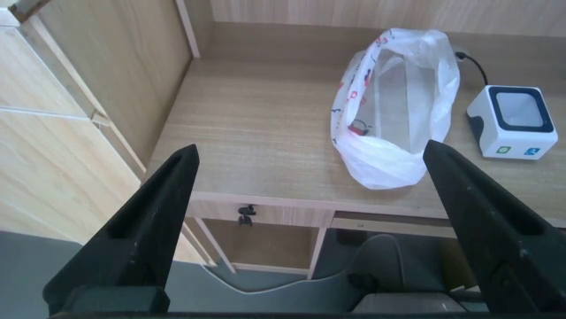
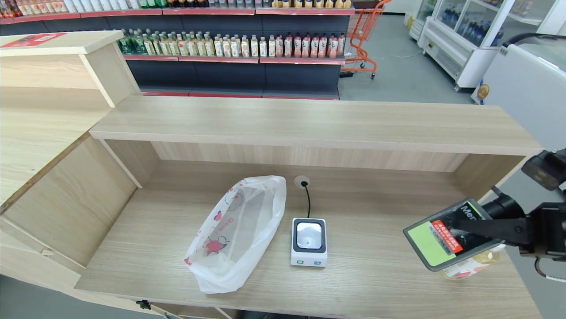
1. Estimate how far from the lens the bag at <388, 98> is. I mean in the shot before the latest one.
It's 57.9 cm away.
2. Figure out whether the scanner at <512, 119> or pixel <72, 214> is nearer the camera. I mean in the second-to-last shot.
the scanner at <512, 119>
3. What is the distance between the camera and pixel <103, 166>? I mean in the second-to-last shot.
Somewhere near 51.7 cm.
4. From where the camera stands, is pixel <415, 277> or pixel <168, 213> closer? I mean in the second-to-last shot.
Pixel <168, 213>, I think.
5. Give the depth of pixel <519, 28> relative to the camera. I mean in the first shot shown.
The camera is 68.9 cm from pixel <519, 28>.
